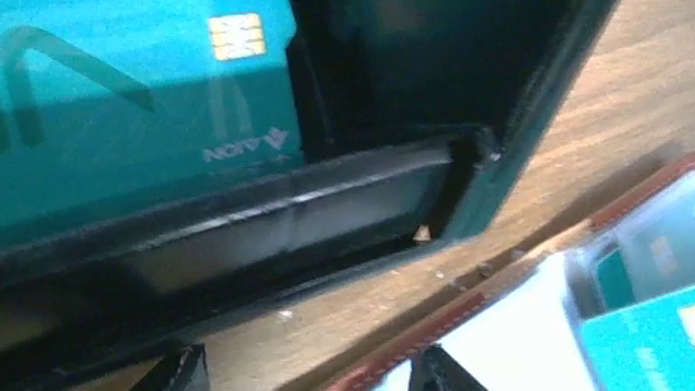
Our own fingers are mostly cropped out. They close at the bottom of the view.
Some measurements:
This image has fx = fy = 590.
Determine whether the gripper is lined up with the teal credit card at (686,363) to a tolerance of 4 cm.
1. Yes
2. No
2
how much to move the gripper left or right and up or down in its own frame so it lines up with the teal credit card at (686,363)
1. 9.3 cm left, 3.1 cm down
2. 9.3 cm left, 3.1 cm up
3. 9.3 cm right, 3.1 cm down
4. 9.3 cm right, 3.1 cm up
3
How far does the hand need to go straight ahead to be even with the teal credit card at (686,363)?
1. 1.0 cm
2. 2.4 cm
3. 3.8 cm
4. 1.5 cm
3
